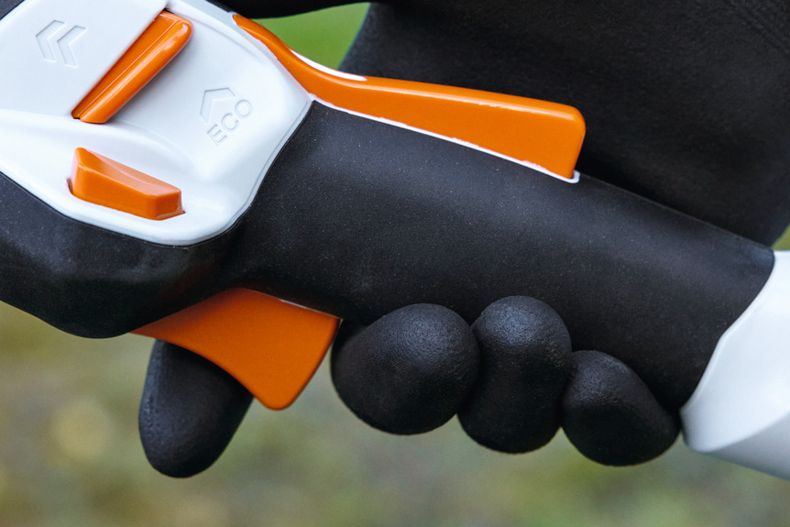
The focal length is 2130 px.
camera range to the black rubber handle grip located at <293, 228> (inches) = 16
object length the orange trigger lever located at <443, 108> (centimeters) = 7
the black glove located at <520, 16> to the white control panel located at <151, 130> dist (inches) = 3
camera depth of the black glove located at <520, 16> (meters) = 0.43
